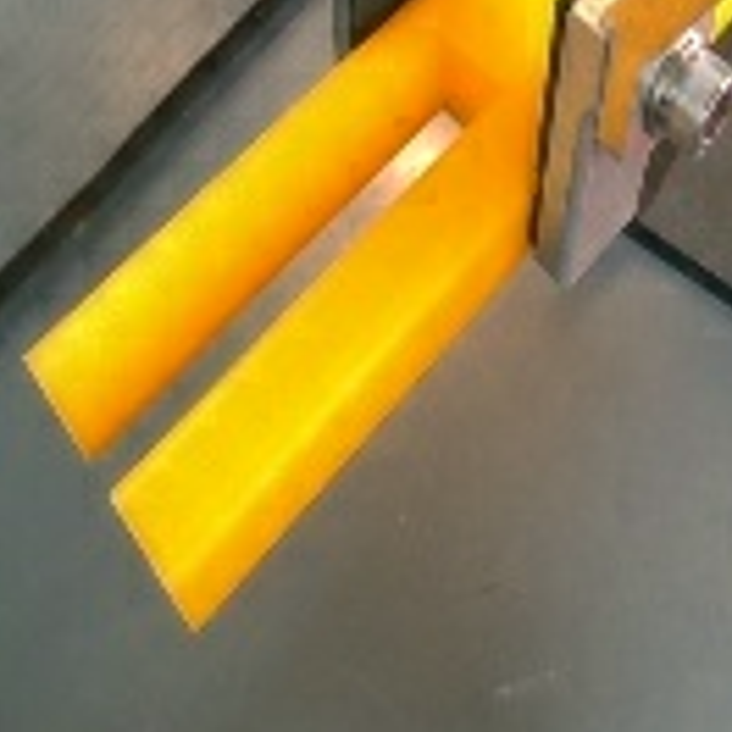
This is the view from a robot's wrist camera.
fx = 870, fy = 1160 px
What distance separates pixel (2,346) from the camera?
10.6 inches

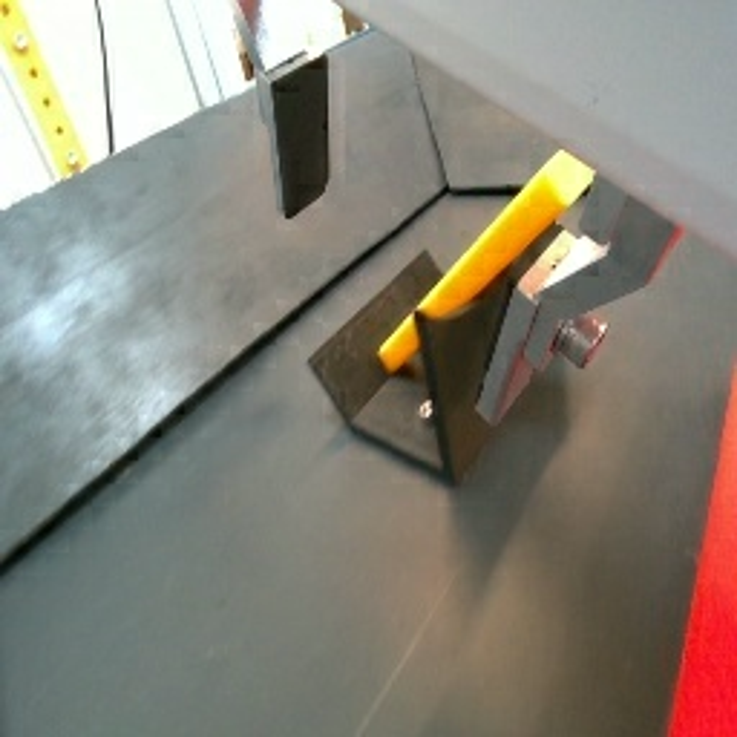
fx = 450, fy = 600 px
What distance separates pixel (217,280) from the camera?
15.9 inches

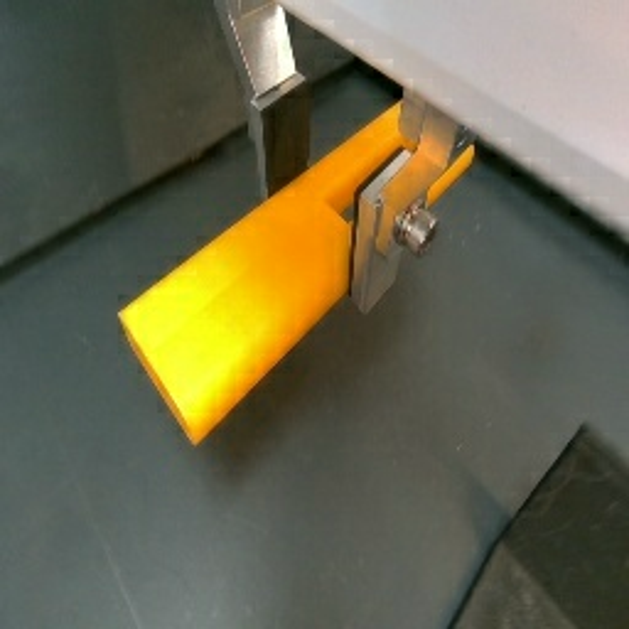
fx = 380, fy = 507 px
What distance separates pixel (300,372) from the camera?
6.6 inches

